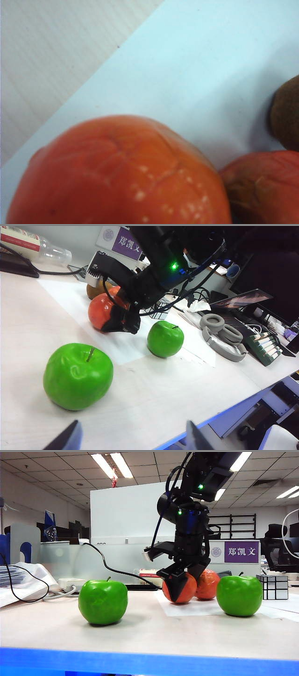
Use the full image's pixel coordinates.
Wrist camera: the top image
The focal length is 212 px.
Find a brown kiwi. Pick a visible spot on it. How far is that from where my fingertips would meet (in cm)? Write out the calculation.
Where the fingertips would meet: at (132, 194), depth ≈ 9.6 cm
Brown kiwi: at (286, 112), depth ≈ 13.4 cm
Forward = object depth − fingertip depth = 13.4 − 9.6 = 3.8 cm
Right of the fingertips ≈ 9.4 cm
Down from the fingertips ≈ -3.6 cm
Distance = √(forward² + right² + down²) = √(3.8² + 9.4² + (-3.6)²) = 10.8 cm
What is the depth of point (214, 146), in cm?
14.4
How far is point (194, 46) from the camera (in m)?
0.132
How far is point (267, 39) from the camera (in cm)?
15.1
